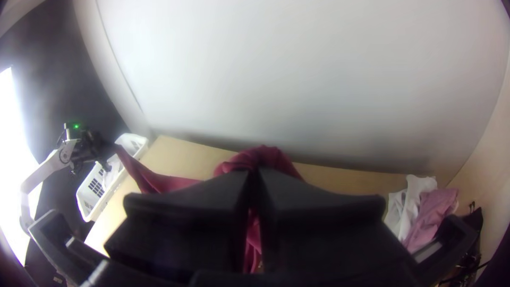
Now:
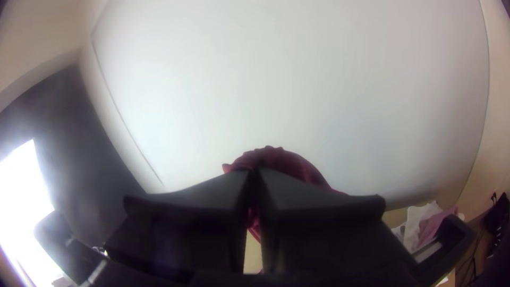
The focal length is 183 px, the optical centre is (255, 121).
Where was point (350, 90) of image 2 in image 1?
[376, 25]
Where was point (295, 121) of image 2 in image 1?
[307, 44]
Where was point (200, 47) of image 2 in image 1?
out of view
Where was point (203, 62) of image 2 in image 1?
out of view
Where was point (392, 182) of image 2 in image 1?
[393, 143]
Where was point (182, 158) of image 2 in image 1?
[166, 78]
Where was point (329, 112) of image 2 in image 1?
[348, 42]
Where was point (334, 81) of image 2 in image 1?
[360, 10]
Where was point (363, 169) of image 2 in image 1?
[368, 118]
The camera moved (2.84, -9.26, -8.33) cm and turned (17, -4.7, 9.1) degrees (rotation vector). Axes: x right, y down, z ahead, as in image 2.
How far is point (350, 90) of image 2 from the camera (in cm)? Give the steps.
In image 1: (376, 25)
Lens distortion: too large to triangulate
Depth by eye ≈ 44.8 cm
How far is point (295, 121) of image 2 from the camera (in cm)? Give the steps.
In image 1: (307, 44)
Lens distortion: too large to triangulate
Depth by eye ≈ 55.7 cm
